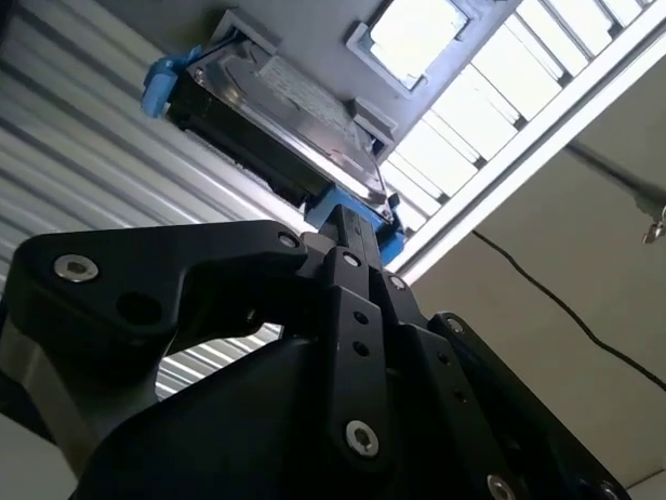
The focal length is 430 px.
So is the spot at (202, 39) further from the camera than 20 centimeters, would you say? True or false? true
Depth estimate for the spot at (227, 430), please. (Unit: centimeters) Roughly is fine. 6 centimeters
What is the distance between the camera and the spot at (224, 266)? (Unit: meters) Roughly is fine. 0.09 meters
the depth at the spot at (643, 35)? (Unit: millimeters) 281 millimeters
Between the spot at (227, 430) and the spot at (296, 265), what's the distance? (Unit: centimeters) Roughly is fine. 5 centimeters
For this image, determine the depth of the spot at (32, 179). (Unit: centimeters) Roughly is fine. 33 centimeters
